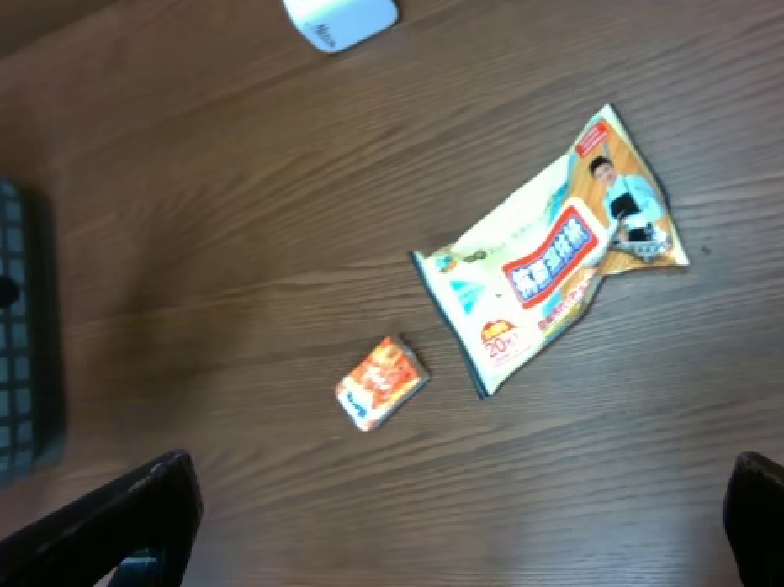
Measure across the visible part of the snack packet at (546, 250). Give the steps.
Real span ≈ 19.3 cm
Edge pixels: (444, 319), (654, 179)
Span in pixels = √((654 - 444)² + (319 - 179)²) = 252 px
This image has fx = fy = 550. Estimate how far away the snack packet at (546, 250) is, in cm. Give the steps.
Distance = focal length × real span / span in pixels = 550 × 19.3 / 252 = 42.1 cm
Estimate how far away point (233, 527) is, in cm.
55.7
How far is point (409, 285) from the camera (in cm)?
50.2
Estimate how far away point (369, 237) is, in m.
0.52
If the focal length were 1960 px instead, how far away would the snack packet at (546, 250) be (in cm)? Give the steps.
Distance = focal length × real span / span in pixels = 1960 × 19.3 / 252 = 150.1 cm
